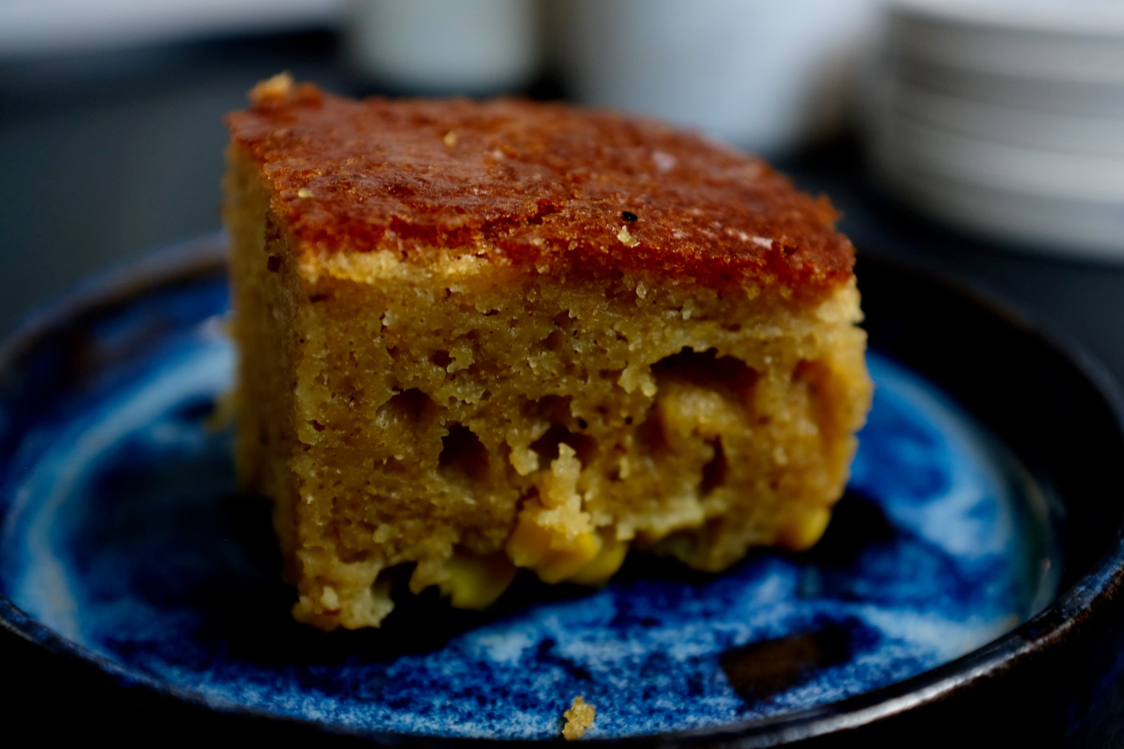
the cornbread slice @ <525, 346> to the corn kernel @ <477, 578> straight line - 3 cm
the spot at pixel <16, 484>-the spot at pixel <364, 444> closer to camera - The spot at pixel <364, 444>
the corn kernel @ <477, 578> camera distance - 17 cm
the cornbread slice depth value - 16 cm
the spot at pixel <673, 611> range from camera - 17 cm
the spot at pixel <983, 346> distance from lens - 21 cm
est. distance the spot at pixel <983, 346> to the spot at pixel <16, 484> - 13 cm
